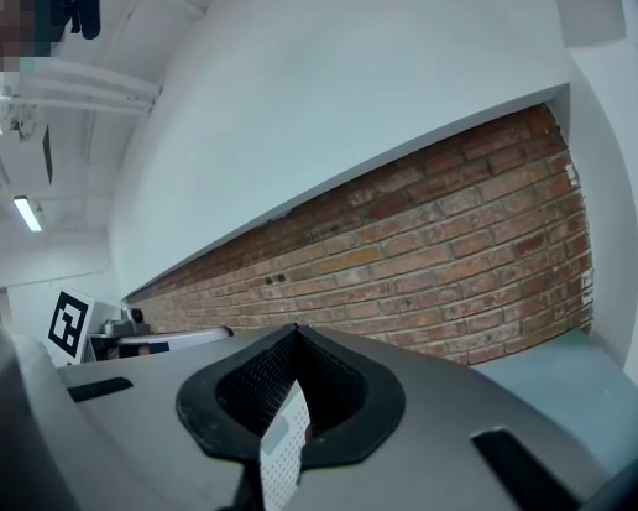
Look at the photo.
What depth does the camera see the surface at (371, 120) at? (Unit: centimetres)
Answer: Approximately 37.3 centimetres.
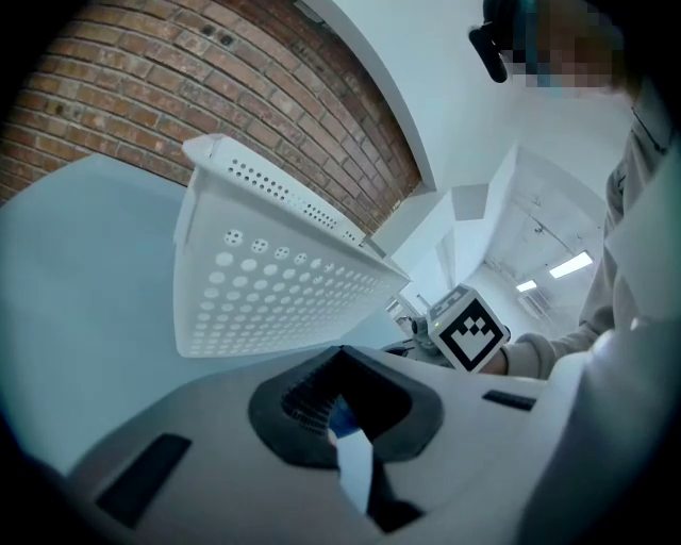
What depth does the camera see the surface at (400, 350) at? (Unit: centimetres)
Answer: Approximately 19.8 centimetres.
